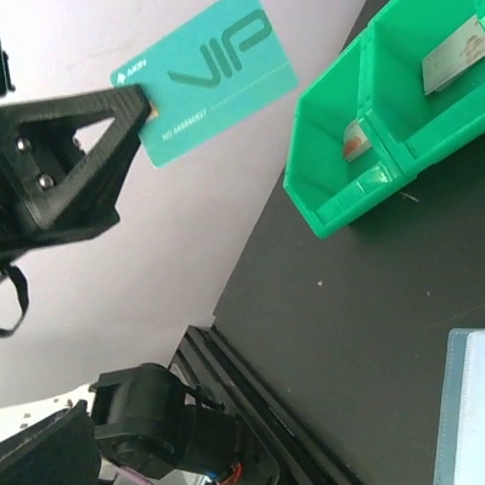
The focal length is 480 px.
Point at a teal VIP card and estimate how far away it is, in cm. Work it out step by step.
Location: (220, 67)
Opposite edges: (152, 104), (275, 33)
Size in the image = √((275 - 152)² + (104 - 33)²) = 142 px
Real size ≈ 7.0 cm
Depth = focal length × real size / size in the image = 480 × 7.0 / 142 = 23.7 cm
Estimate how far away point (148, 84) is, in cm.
23.4
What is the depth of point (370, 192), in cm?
43.2
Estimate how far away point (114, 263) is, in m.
0.71
